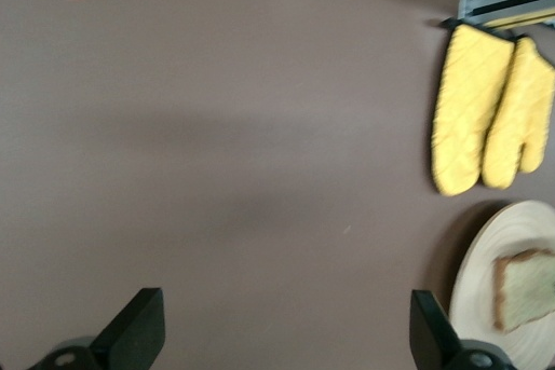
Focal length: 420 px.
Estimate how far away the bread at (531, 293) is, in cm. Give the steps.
Actual span ≈ 11.6 cm
Edges: (531, 249), (531, 320)
Apparent span = 320 - 249 = 71 px
Depth = focal length · actual span / apparent span = 420 · 11.6 / 71 = 68.6 cm
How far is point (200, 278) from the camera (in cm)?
41.1
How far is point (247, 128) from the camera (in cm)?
42.7
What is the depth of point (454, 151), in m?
0.564
